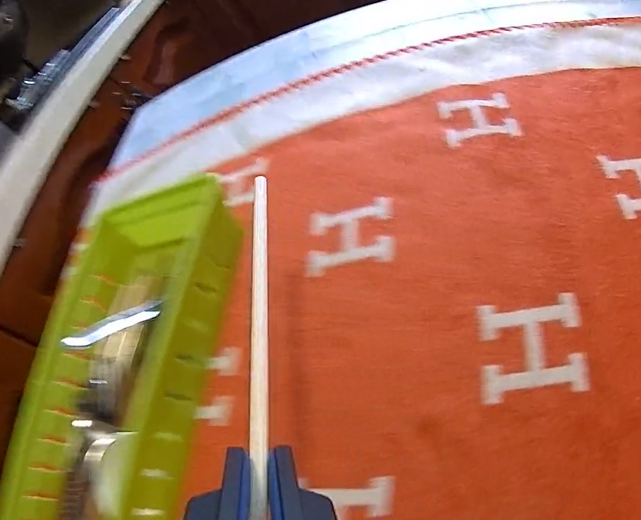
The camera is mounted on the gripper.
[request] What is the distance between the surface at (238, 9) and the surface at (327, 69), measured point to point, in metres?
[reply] 0.649 m.
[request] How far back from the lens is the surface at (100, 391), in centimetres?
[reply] 23.2 cm.
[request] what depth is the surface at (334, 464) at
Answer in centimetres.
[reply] 16.8 cm.
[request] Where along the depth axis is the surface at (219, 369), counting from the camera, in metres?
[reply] 0.220 m.
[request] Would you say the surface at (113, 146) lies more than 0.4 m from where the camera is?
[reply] Yep.
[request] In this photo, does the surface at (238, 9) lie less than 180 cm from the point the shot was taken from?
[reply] Yep.
